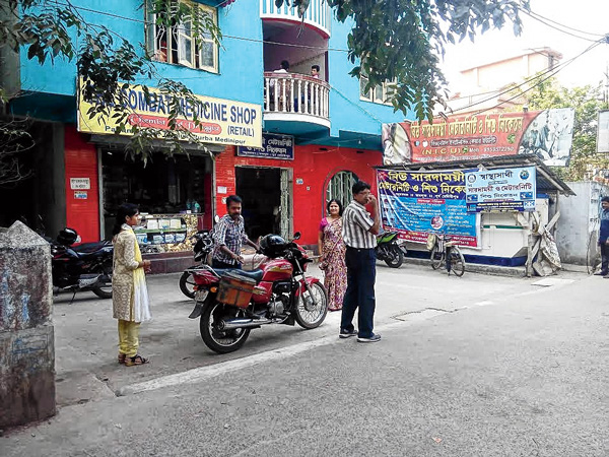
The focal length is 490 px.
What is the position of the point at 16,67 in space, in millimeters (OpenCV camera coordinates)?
(-3174, -1774, 5441)

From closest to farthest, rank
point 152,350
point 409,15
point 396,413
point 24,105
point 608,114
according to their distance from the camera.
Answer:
point 396,413
point 409,15
point 152,350
point 24,105
point 608,114

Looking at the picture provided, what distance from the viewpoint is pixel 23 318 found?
3.36 meters

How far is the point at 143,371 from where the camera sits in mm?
4621

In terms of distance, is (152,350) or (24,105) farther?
(24,105)

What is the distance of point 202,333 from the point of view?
4941 millimetres

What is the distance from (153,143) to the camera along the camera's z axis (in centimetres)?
997

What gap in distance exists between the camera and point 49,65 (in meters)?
8.38

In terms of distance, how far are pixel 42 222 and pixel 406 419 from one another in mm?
9262

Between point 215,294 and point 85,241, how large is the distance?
20.1ft

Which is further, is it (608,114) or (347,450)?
(608,114)

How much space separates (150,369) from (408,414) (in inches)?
99.0

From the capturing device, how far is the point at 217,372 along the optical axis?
4.44 metres

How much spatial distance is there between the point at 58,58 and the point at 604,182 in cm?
1373

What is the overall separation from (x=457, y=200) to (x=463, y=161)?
913 mm

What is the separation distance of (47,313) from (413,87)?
377cm

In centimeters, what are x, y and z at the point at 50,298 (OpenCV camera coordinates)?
(-182, 50, 353)

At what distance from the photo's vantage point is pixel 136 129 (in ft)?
18.2

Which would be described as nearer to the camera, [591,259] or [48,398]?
[48,398]

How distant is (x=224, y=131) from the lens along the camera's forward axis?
35.1 ft

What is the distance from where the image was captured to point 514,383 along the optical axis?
4.03 m

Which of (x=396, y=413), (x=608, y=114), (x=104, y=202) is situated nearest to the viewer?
(x=396, y=413)

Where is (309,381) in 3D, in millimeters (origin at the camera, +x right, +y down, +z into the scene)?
(38, 1285, 4148)
